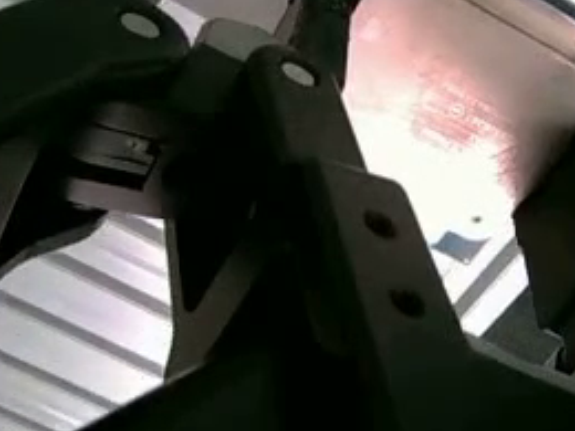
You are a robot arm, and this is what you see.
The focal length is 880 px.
Prompt: From this vantage point, how far off is the point near (469, 71) (inches)?
Response: 5.5

Prompt: what is the distance from camera to the point at (436, 129) minus the distance to the point at (49, 124)
Use inches.
Response: 2.0

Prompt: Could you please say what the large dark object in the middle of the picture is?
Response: It appears to be part of a black robotic gripper with jointed links.

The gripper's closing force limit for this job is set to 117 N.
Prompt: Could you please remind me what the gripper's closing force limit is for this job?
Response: The gripper's closing force limit is 117 N.

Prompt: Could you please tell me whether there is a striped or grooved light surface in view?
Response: Yes, there is.

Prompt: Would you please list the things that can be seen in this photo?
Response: In view are black gripper parts, a pale surface with dark stripes, and a bright area with a reddish tint.

